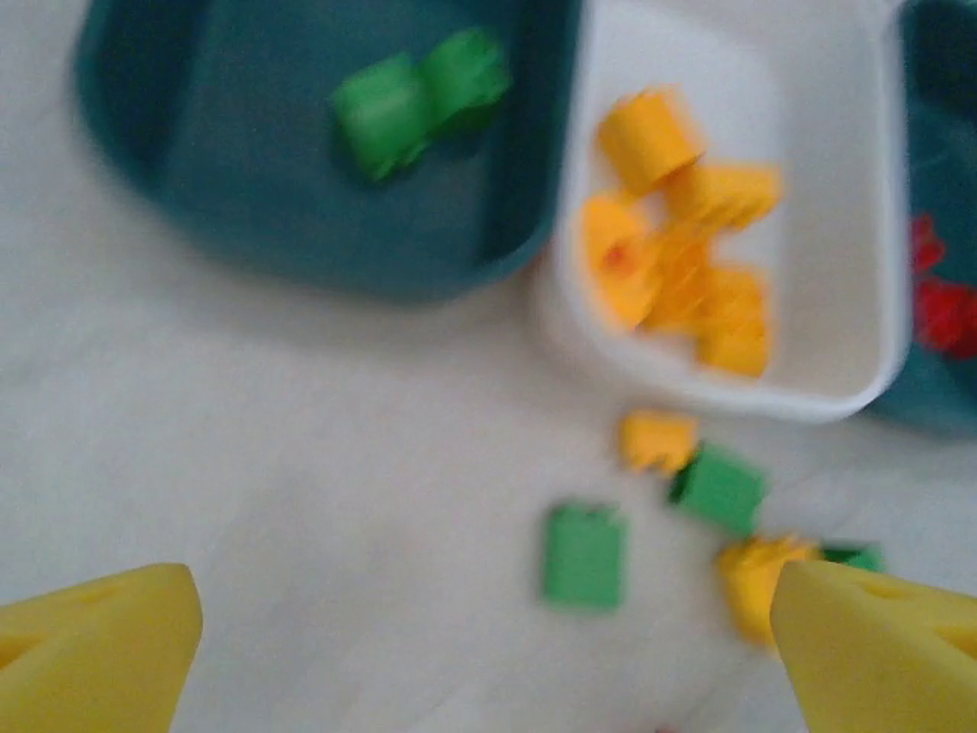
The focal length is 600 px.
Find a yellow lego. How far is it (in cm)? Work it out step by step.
Pixel: (649, 138)
Opposite edges: (609, 160), (691, 119)
Size in pixels = √((691 − 609)² + (160 − 119)²) = 92 px
Actual size ≈ 4.3 cm
Distance from the camera = focal length × actual size ÷ size in pixels = 600 × 4.3 ÷ 92 = 28.0 cm
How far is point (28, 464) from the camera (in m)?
0.21
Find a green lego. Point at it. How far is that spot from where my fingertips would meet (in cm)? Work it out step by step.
Where the fingertips would meet: pixel (484, 595), depth ≈ 9.3 cm
Green lego: pixel (585, 533), depth ≈ 25.0 cm
Forward = object depth − fingertip depth = 25.0 − 9.3 = 15.7 cm
Right of the fingertips ≈ 4.3 cm
Down from the fingertips ≈ 3.4 cm
Straight-line distance = √(forward² + right² + down²) = √(15.7² + 4.3² + 3.4²) = 16.6 cm
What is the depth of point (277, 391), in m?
0.24
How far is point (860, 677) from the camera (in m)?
0.07
